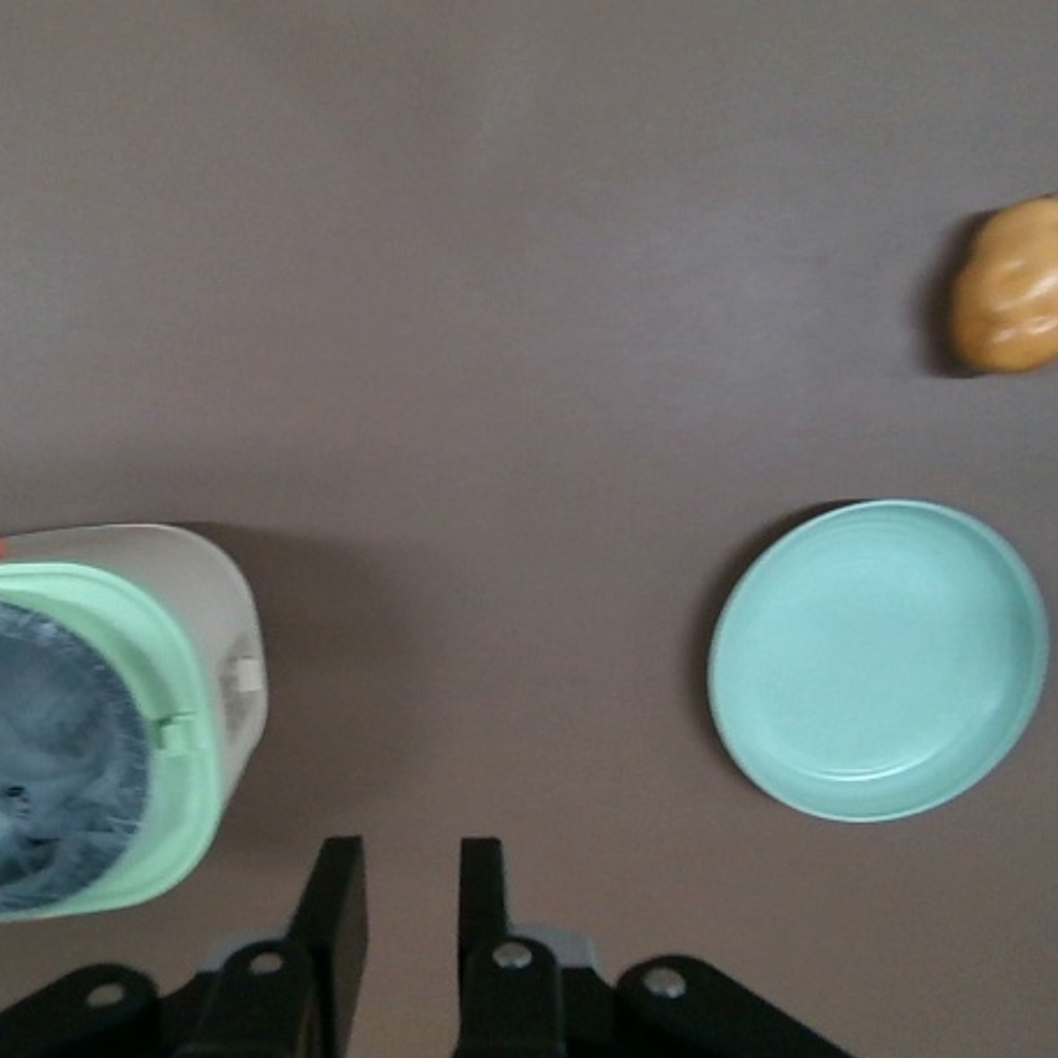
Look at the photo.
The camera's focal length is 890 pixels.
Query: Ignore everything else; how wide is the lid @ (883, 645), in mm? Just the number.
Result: 199
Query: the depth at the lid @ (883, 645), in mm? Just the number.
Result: 533
